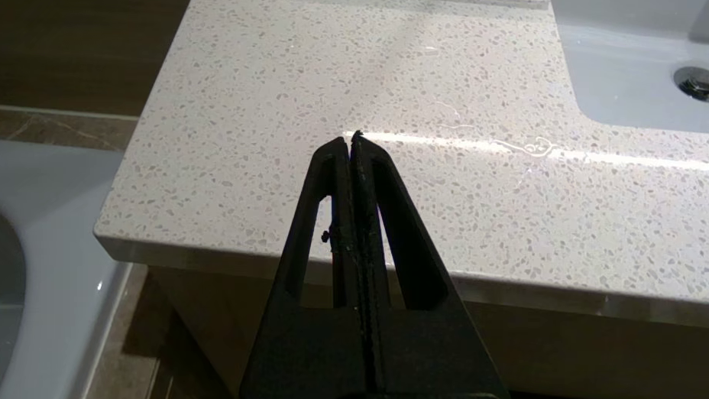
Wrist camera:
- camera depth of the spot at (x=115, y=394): 481 mm
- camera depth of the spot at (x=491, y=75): 386 mm
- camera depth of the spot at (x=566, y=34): 624 mm
